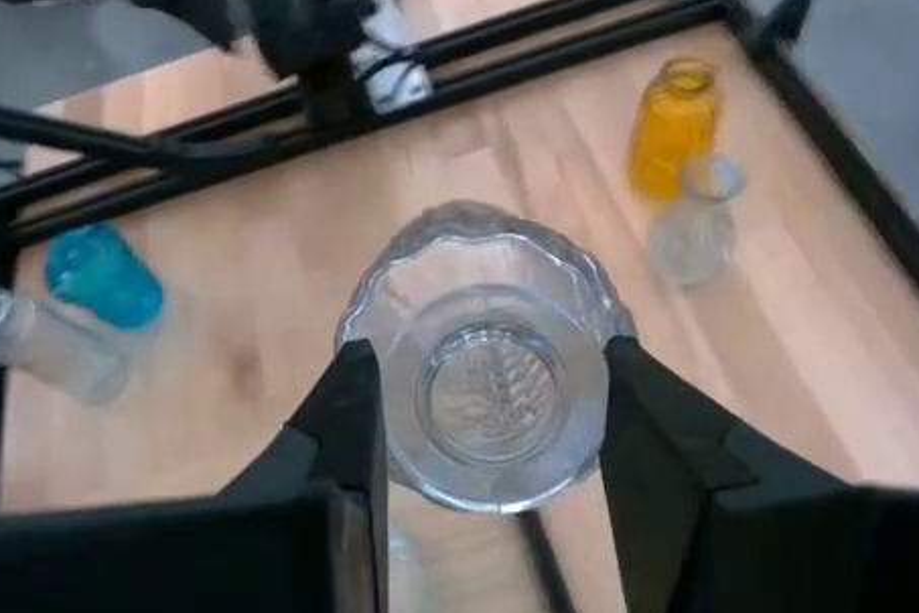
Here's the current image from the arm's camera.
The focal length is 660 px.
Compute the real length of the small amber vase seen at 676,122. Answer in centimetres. Approximately 11.1 centimetres.
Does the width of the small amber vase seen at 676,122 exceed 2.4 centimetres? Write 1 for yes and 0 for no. 1
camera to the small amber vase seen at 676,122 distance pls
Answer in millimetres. 479 millimetres, roughly.
